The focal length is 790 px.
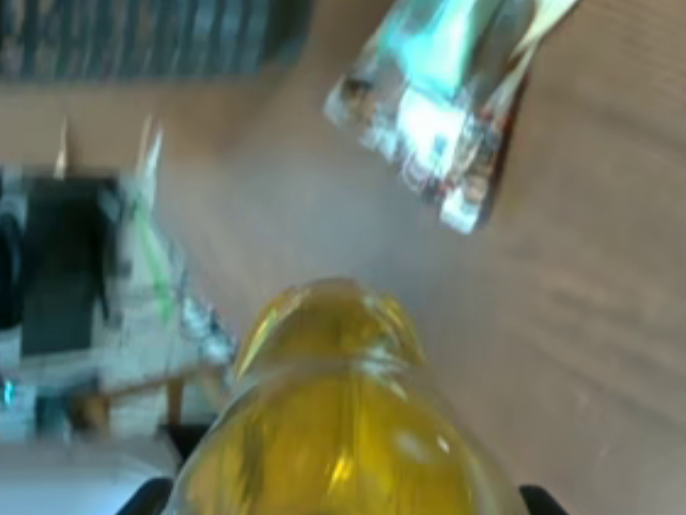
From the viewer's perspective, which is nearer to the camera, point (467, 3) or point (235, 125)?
point (467, 3)

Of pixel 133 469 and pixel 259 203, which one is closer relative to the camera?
pixel 133 469

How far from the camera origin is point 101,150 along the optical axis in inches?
40.96

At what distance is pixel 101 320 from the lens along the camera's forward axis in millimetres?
4716

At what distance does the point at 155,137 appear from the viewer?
1.03m

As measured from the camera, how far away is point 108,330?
15.395 ft

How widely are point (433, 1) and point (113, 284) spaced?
4413 millimetres

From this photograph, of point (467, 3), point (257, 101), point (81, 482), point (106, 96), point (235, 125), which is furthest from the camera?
point (106, 96)

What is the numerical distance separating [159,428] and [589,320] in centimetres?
28.4

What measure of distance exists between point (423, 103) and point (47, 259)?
454.0 centimetres

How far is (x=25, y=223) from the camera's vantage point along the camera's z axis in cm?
463.8

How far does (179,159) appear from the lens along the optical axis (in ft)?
3.12

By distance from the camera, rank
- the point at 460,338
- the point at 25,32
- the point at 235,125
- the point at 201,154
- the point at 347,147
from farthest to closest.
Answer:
the point at 201,154 → the point at 235,125 → the point at 347,147 → the point at 25,32 → the point at 460,338

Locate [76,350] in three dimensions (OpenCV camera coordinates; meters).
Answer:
(-1.532, 0.533, 4.636)

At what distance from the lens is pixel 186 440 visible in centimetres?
51.9

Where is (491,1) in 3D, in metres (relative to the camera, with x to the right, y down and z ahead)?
(0.078, -0.135, 0.409)

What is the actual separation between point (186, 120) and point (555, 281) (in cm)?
60.2

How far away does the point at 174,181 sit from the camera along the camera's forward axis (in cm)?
97.1

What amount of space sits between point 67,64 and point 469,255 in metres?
0.33

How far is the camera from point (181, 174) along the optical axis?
95.3cm

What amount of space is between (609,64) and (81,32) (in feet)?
1.23

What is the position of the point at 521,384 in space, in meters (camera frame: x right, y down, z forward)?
(0.105, 0.074, 0.464)

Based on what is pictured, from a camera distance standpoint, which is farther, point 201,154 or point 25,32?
point 201,154
